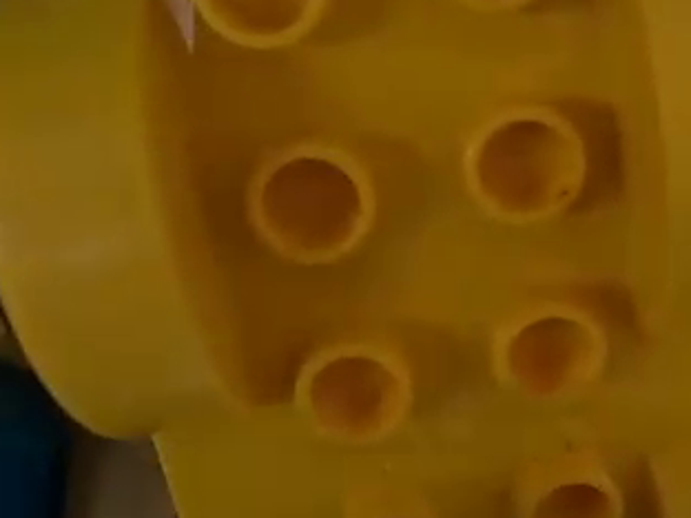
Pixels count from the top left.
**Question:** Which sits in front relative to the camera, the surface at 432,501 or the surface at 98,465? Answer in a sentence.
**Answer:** The surface at 432,501 is closest.

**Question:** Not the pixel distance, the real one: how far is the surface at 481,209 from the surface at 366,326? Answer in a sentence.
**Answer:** They're about 1.3 cm apart.

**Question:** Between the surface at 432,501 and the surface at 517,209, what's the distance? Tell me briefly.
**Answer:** Somewhere around 2.6 cm.

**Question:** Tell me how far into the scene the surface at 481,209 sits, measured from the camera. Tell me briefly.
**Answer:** Looks like 6.2 cm.

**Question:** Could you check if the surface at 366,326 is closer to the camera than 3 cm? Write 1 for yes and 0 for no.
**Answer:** 0

